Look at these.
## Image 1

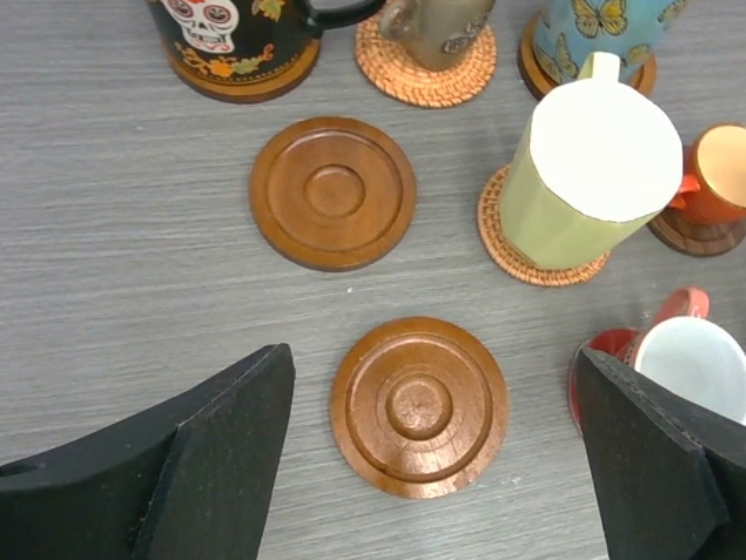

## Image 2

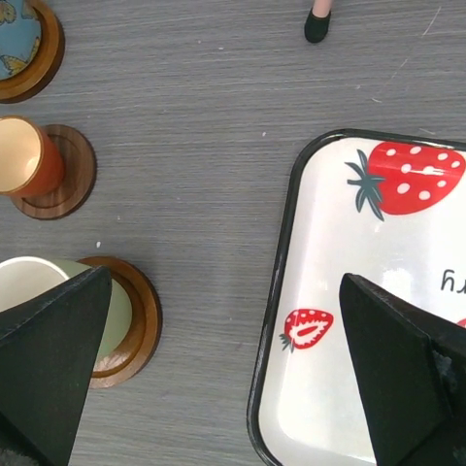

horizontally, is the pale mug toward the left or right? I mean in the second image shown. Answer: Left
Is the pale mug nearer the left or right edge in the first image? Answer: Right
